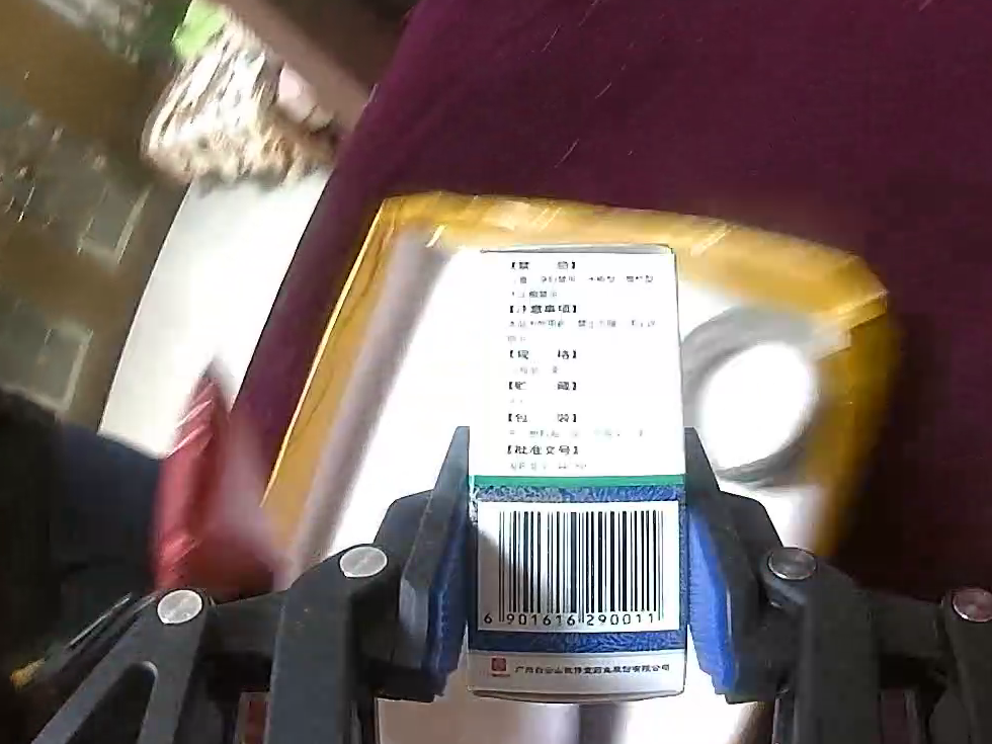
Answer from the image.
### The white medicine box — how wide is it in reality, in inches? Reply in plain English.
Somewhere near 1.4 inches.

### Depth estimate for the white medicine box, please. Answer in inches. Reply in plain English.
It's 4.1 inches away.

